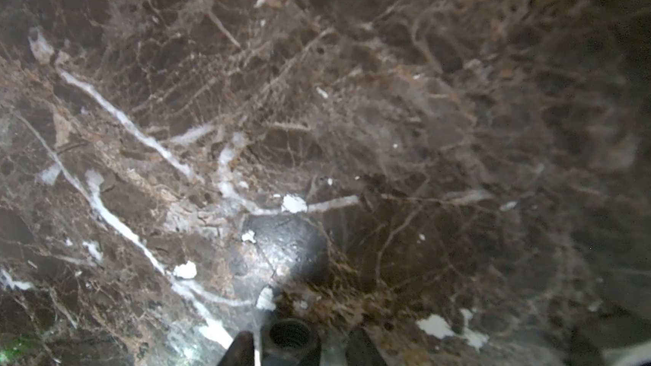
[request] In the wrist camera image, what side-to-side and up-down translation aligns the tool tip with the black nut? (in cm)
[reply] left by 0.4 centimetres / up by 0.4 centimetres
